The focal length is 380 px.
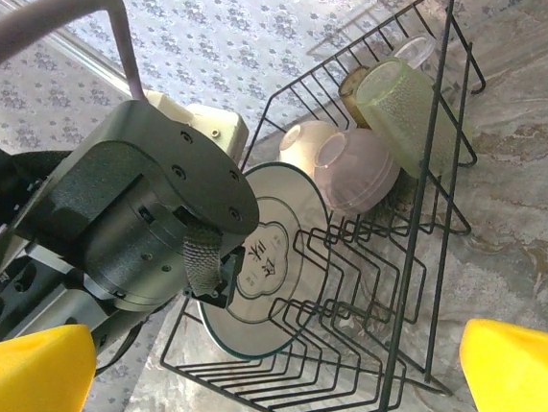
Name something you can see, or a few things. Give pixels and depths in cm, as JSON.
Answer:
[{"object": "pale green tumbler", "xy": [402, 111], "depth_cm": 34.6}]

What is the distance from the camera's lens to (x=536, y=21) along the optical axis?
0.426 m

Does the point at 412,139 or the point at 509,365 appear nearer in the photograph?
the point at 509,365

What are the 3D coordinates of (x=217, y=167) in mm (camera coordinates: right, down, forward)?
(-24, -17, 161)

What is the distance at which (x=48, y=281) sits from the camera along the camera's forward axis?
15.2 centimetres

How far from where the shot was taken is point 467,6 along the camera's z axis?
517 mm

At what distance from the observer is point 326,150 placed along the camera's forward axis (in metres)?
0.460

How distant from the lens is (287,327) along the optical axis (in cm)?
39.1

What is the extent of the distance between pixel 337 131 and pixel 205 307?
1.162 feet

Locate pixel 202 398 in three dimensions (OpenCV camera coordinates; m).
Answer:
(-0.107, 0.287, 0.562)

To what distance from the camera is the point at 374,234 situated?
457mm

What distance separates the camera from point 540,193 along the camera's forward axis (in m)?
0.323

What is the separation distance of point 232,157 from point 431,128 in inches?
6.62

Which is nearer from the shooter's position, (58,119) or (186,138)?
(186,138)

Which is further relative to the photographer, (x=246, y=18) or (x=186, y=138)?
(x=246, y=18)

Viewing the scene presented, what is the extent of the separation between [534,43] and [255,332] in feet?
1.430

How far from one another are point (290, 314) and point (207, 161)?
0.928 feet

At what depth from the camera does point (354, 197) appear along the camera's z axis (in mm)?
433
